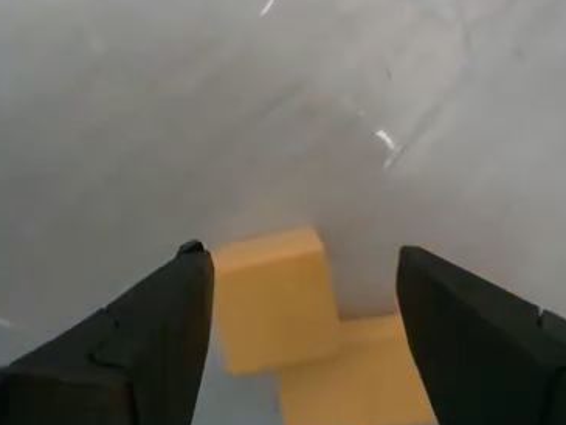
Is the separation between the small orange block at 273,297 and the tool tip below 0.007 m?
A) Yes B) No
B)
